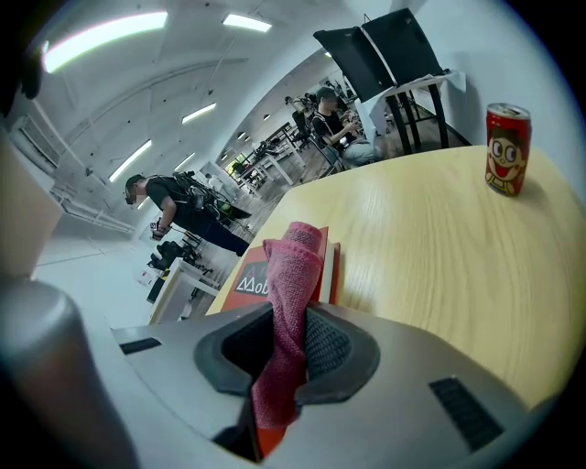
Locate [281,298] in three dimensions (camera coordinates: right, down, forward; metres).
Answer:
(-0.006, 0.040, 0.074)

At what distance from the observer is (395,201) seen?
0.160 metres

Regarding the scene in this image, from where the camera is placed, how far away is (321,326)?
0.219 ft

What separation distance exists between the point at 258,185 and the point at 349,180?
4287mm

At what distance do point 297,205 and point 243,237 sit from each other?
88.45 inches

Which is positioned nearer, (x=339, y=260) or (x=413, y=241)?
(x=413, y=241)

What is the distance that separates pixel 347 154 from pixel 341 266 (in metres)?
1.589

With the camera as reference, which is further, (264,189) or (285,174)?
(264,189)

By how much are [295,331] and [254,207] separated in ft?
10.564

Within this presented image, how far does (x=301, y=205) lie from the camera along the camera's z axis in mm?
318

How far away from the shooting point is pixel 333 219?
218 millimetres

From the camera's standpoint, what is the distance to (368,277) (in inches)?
5.02

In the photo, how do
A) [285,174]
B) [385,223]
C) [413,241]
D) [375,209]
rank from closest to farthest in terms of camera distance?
[413,241]
[385,223]
[375,209]
[285,174]

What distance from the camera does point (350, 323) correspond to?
6.3cm

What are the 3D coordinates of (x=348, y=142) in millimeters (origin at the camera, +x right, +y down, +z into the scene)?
(632, -972, 1335)

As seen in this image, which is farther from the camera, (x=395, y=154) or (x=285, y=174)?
(x=285, y=174)

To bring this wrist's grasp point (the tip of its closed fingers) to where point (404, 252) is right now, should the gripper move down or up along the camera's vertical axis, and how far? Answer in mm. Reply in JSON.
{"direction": "up", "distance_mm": 29}

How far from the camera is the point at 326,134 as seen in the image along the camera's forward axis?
126.9cm

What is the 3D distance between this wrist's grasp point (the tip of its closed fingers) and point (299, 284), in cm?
3.8

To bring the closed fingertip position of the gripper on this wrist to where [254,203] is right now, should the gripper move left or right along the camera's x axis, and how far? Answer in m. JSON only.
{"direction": "left", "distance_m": 0.927}

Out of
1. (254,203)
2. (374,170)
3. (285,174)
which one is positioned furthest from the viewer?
(254,203)

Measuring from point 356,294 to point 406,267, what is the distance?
0.056 meters

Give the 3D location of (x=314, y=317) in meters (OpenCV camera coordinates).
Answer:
(0.013, 0.051, 0.071)

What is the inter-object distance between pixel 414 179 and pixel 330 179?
18.1cm

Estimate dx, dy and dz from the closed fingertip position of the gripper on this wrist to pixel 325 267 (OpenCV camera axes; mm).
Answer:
(43, -12, 37)

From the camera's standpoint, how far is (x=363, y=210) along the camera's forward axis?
189 millimetres

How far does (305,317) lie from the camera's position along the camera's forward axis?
0.249ft
